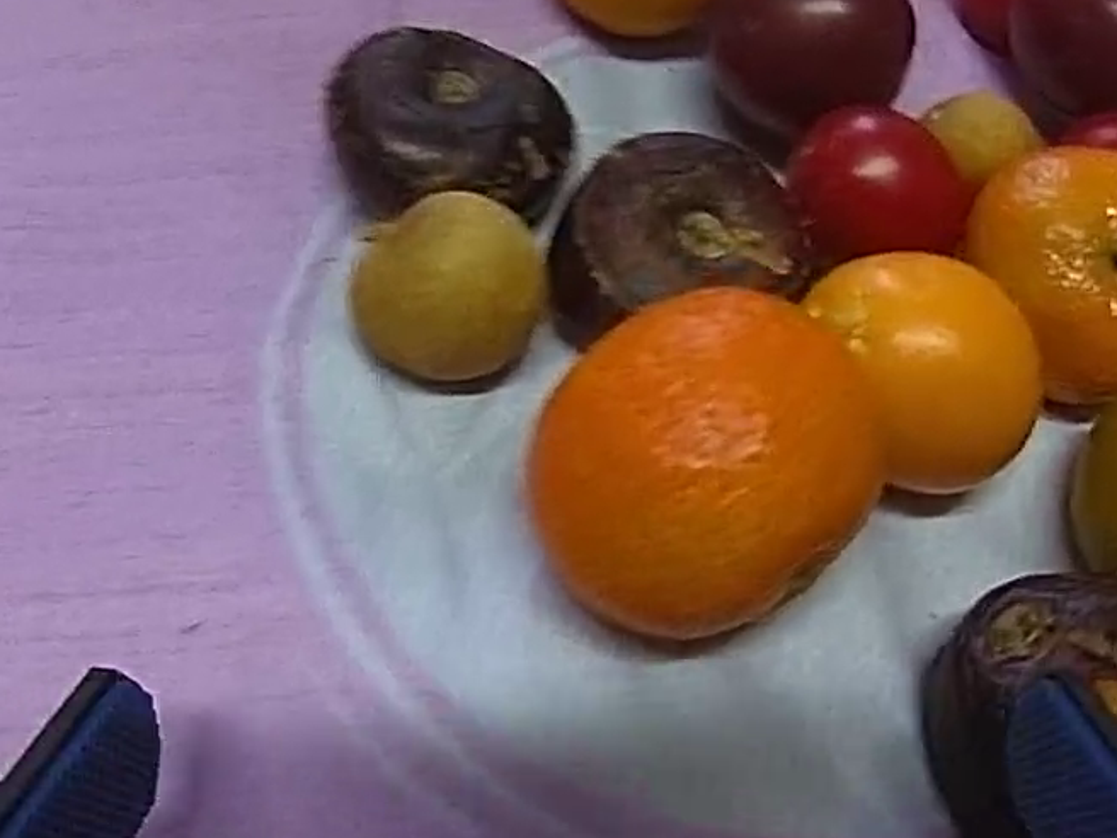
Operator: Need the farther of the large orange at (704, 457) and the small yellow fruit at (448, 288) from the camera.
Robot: the small yellow fruit
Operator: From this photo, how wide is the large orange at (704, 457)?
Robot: about 4 cm
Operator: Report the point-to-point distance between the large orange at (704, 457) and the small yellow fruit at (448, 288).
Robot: about 5 cm
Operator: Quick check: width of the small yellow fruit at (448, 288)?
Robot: about 3 cm
